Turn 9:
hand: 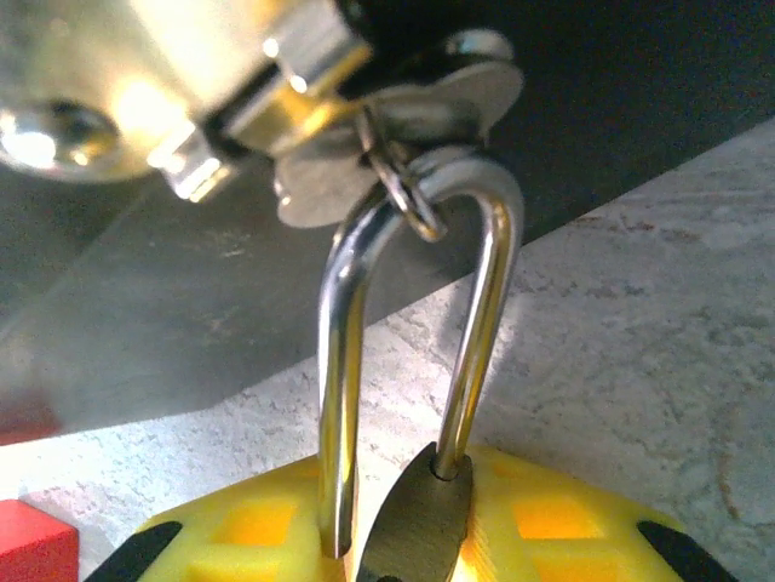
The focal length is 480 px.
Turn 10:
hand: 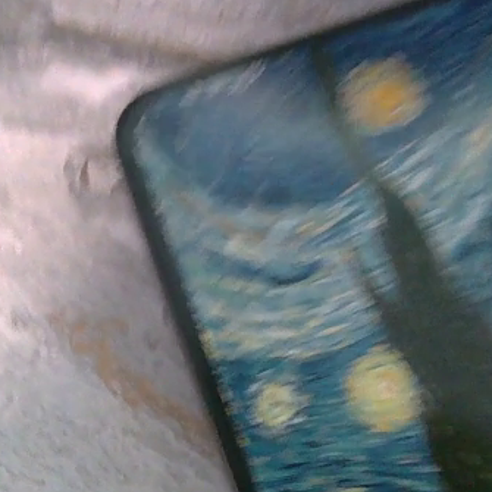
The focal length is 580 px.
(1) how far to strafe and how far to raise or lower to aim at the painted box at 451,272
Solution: 4.6 cm to the right; 1.7 cm up
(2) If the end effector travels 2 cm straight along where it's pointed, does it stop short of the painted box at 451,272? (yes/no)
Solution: Yes
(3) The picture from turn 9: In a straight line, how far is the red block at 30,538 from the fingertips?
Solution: 16.4 cm
